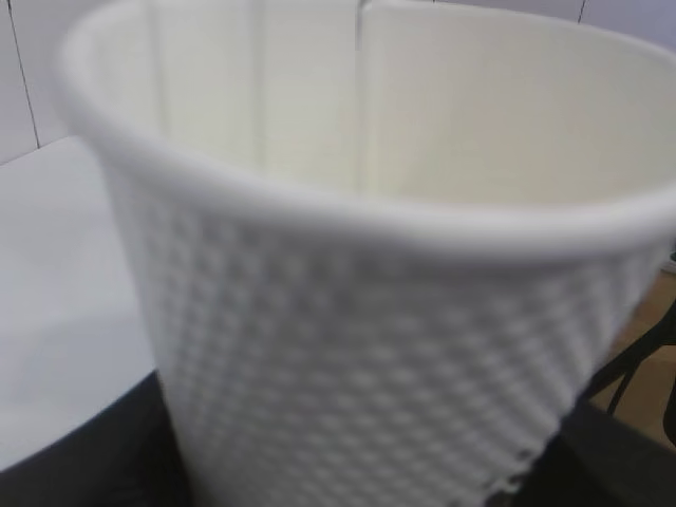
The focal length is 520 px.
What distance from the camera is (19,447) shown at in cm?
28.2

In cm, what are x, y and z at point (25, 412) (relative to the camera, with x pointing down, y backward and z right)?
(10.1, -30.2, -18.0)

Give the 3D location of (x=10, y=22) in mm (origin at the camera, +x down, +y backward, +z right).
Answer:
(-220, -539, -338)

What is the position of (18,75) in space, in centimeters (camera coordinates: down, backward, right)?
(-17.5, -57.0, -34.8)

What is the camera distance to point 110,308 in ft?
1.266

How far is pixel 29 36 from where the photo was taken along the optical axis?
56.1 centimetres

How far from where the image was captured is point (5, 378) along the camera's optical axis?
32.3cm

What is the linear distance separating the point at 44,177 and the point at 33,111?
8.8 cm

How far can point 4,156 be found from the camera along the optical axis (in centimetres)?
59.3

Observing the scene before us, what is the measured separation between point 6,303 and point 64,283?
0.040 meters

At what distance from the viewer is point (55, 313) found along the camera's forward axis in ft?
1.243

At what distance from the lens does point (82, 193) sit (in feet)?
1.775

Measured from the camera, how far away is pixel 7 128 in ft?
1.910

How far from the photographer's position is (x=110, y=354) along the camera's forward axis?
345 millimetres

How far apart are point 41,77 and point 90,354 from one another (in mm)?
392

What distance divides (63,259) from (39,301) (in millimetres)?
57
